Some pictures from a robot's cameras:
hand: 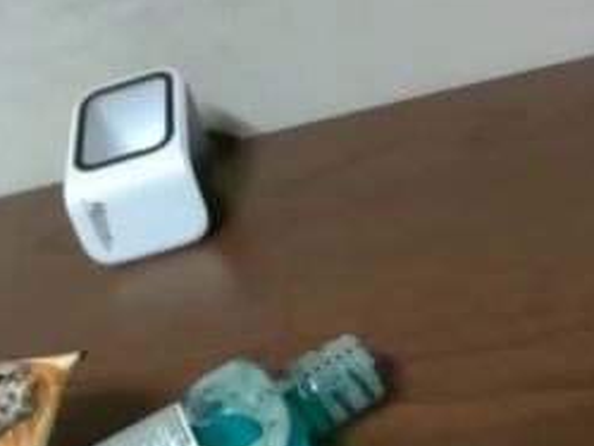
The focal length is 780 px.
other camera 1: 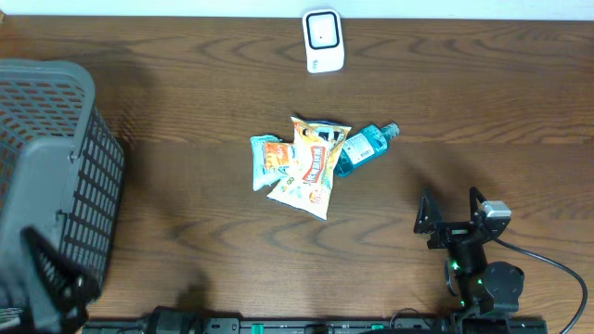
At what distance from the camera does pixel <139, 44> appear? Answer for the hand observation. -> I'd estimate 60.1 centimeters.
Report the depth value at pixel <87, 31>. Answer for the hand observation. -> Roughly 60.1 centimeters.
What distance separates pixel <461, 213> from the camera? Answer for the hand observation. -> Maybe 44.6 centimeters.
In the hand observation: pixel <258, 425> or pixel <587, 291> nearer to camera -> Pixel <258, 425> sits closer.
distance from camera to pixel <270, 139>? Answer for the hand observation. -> Depth: 62.1 centimeters.
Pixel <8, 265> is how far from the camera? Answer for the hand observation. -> Roughly 57.5 centimeters.
